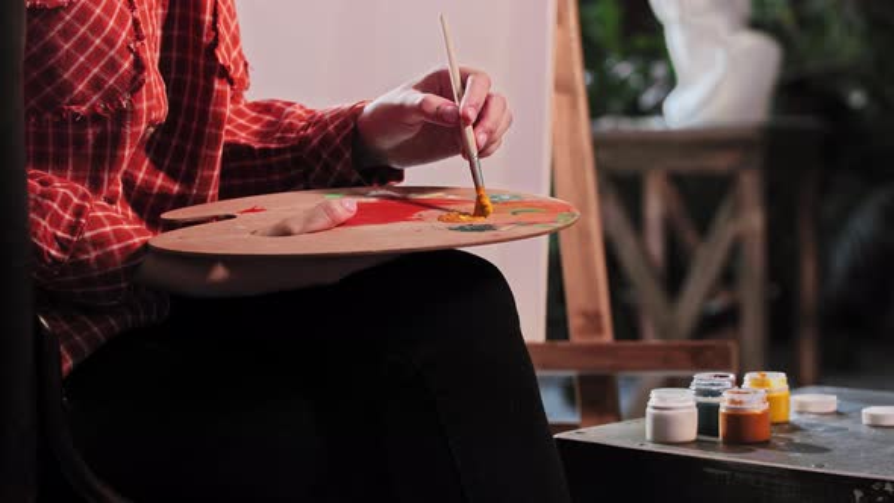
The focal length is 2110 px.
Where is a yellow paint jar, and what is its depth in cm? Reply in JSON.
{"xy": [773, 393], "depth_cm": 193.1}
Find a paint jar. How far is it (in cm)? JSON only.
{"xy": [711, 399], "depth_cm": 187.0}
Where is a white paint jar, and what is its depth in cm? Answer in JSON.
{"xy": [672, 415], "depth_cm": 184.2}
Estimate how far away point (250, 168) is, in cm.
176.3
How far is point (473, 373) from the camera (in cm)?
143.0
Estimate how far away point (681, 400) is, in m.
1.849
